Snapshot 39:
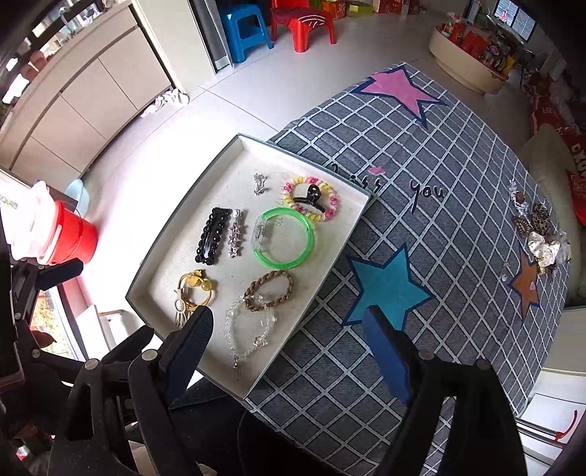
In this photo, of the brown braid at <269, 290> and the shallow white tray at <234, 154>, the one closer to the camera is the brown braid.
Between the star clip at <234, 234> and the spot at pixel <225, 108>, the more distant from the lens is the spot at pixel <225, 108>.
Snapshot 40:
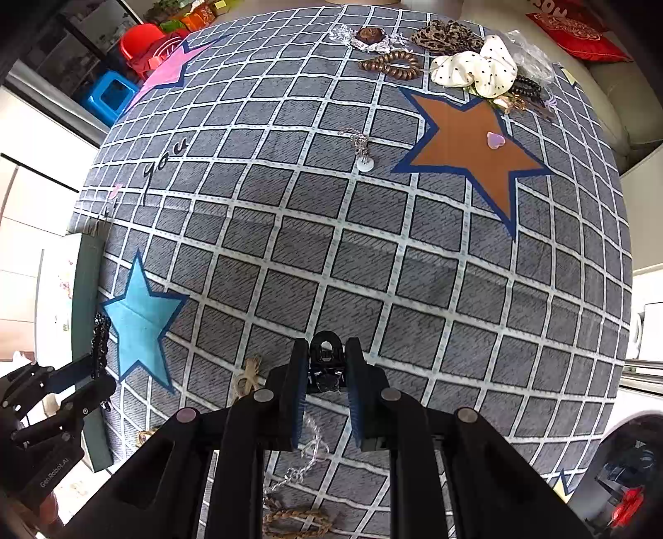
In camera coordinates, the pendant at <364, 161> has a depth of 16.7 cm.
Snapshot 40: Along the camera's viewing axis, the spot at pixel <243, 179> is 18.5 cm out.
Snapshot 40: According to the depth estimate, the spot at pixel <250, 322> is 17.1 cm from the camera.
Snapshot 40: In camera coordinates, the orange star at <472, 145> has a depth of 16.2 cm.
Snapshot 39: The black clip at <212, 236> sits 28.6 cm from the camera.
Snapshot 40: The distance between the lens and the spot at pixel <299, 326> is 16.5 cm.
